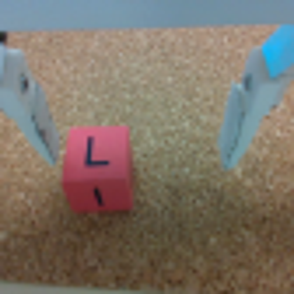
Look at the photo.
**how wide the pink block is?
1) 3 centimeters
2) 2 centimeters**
1) 3 centimeters

